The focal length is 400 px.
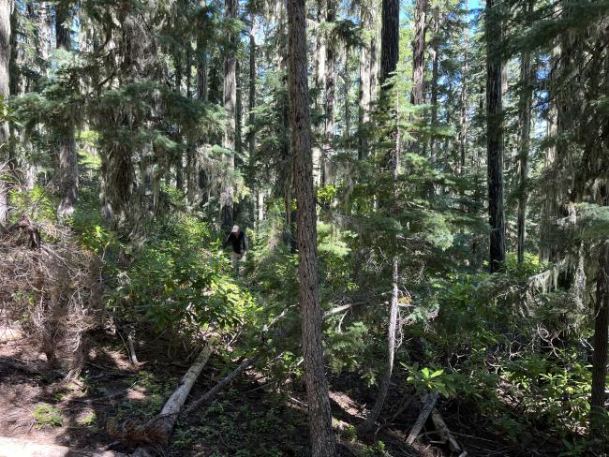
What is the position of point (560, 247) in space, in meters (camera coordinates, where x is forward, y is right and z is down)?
(5.74, 3.68, 0.28)

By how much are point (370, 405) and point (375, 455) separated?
6.13ft

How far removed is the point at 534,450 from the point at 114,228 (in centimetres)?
853

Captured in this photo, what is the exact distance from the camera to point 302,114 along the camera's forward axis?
461 cm

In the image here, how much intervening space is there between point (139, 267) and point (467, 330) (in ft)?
18.3

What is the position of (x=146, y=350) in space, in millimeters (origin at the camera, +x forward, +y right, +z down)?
(7117, -2809, 2175)

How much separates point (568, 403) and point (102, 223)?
9.07 m

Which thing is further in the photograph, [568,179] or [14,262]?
[568,179]

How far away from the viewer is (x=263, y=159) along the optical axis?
14109mm

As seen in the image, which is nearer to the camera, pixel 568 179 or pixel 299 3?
pixel 299 3

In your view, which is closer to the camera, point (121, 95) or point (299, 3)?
point (299, 3)

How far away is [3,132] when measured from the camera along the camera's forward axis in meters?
6.93

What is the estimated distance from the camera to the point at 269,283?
7.16 m

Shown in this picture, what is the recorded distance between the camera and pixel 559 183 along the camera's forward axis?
5883 millimetres

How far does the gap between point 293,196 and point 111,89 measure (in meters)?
4.29

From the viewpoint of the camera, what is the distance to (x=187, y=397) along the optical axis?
5.89 m

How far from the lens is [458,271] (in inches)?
234

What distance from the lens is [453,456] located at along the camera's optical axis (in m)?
6.36

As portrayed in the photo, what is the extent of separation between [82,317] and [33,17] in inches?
826

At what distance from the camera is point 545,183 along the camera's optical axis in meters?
6.00

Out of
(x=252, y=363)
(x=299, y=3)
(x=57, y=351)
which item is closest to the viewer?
(x=299, y=3)

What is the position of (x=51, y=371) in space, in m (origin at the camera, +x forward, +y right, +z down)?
(5.60, -3.53, 2.00)

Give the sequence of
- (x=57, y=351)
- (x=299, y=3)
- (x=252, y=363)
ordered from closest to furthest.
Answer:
(x=299, y=3) → (x=57, y=351) → (x=252, y=363)
